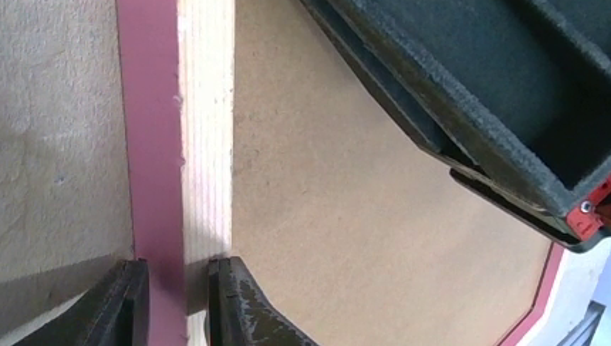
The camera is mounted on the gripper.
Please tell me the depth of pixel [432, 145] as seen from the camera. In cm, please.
Pixel [432, 145] has a depth from the camera of 15.6 cm.
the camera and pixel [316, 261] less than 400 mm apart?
Yes.
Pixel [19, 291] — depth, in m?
Pixel [19, 291] sits 0.127 m from the camera.
